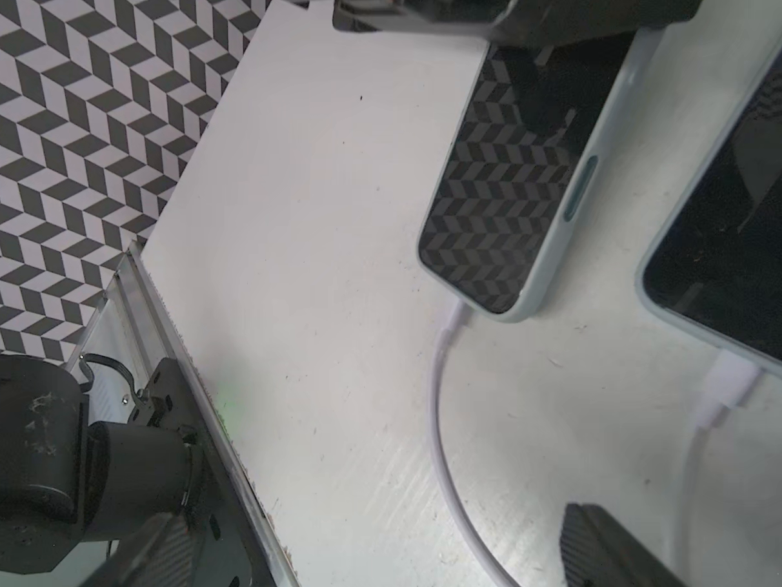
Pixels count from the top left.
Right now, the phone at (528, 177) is 14cm from the gripper tips.
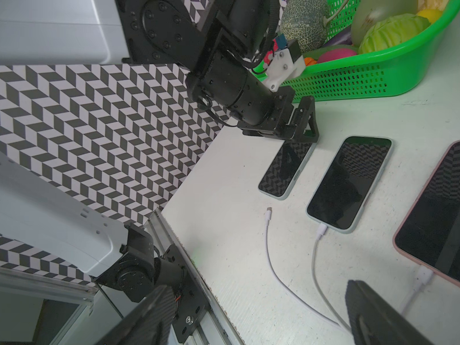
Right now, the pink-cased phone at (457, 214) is 24cm from the gripper tips.
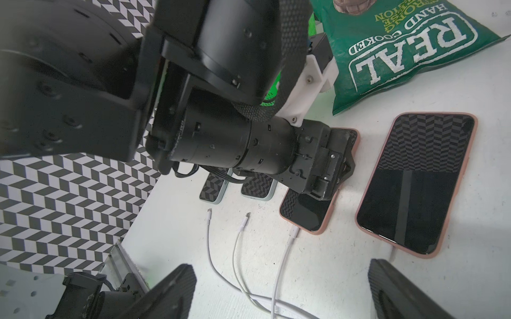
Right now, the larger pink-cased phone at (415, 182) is 18cm from the gripper tips.
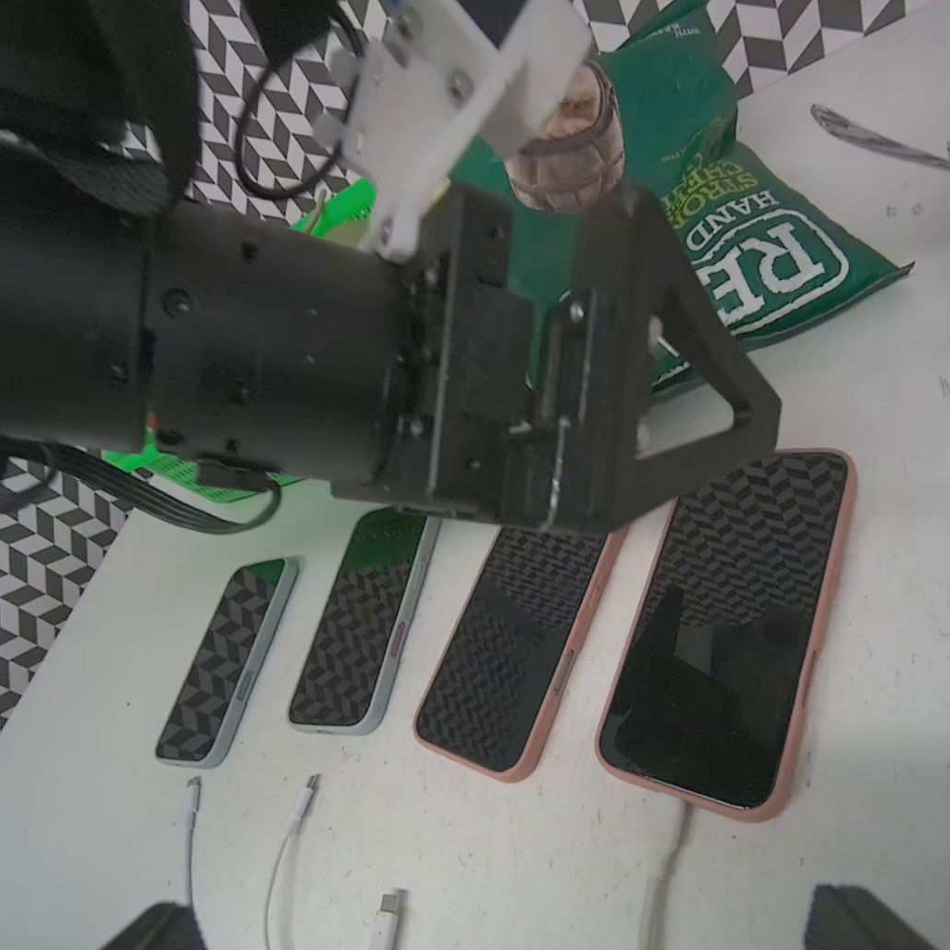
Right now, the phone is 18cm from the gripper tips.
